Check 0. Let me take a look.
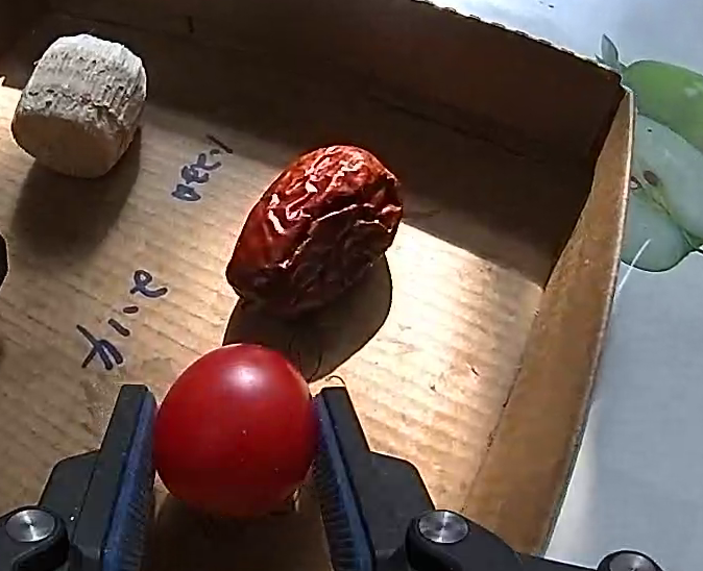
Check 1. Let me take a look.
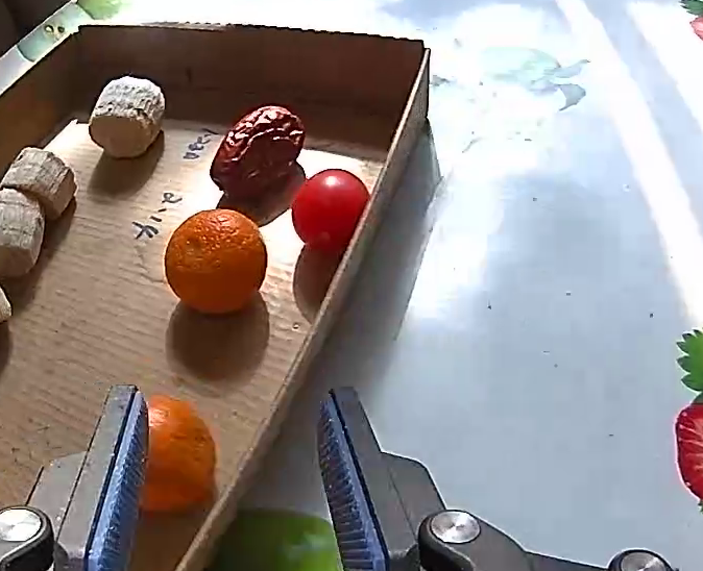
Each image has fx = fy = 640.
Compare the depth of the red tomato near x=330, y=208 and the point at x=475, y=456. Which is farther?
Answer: the red tomato near x=330, y=208
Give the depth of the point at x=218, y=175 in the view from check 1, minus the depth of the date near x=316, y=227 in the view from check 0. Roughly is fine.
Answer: 11 cm
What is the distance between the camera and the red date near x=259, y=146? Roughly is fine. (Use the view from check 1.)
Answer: 25 cm
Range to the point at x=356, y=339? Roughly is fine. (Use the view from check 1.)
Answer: 22 cm
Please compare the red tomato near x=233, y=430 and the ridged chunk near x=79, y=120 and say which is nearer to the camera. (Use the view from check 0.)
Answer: the red tomato
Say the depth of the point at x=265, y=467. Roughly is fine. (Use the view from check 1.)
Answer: 19 cm
